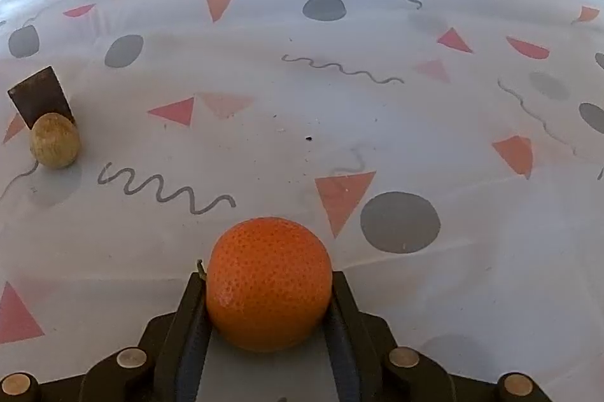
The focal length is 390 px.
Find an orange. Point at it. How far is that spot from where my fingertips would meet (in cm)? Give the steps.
Where the fingertips would meet: at (269, 286), depth ≈ 12.9 cm
Orange: at (268, 270), depth ≈ 9.6 cm
Ahead = object depth - fingertip depth = 9.6 - 12.9 = -3.3 cm
Right of the fingertips ≈ -0.1 cm
Down from the fingertips ≈ -1.3 cm
Distance = √(ahead² + right² + down²) = √((-3.3)² + (-0.1)² + (-1.3)²) = 3.5 cm
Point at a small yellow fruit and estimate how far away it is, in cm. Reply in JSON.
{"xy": [53, 135], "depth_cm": 15.9}
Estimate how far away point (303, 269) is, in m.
0.098
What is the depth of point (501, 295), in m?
0.112
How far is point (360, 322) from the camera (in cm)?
8.9
